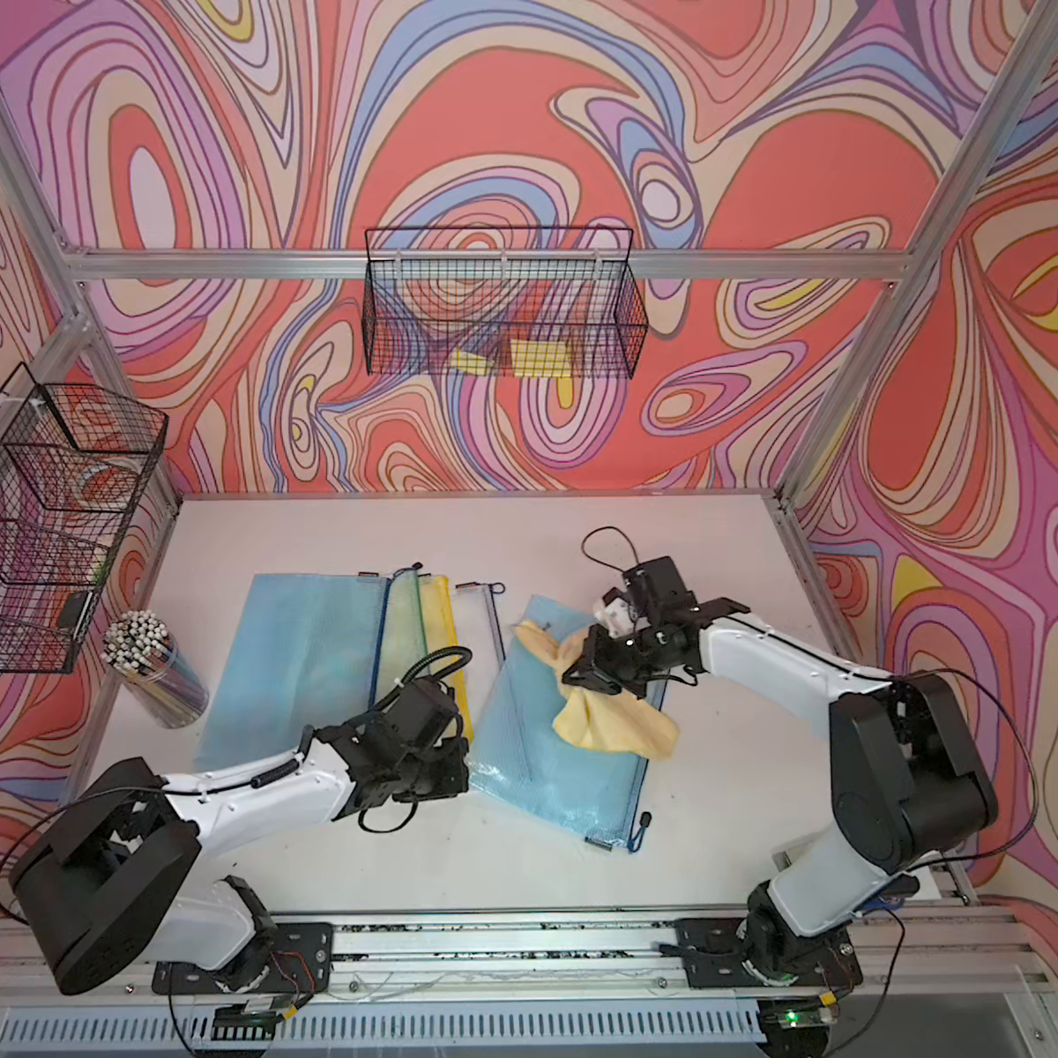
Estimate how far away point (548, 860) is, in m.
0.829
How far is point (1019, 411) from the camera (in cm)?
75.7
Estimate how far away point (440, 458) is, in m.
1.216
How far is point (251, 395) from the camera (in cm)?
110.3
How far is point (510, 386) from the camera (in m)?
1.106
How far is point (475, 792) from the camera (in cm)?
86.2
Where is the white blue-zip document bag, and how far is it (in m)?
(480, 609), 1.068 m
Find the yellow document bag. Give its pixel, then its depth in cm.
(437, 613), 105.2 cm
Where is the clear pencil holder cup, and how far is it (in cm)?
(140, 648), 80.9 cm
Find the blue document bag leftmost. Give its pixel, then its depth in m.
(300, 656), 1.013 m
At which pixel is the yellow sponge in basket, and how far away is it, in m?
(544, 353), 0.930 m
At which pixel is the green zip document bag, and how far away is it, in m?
(403, 643), 1.012 m
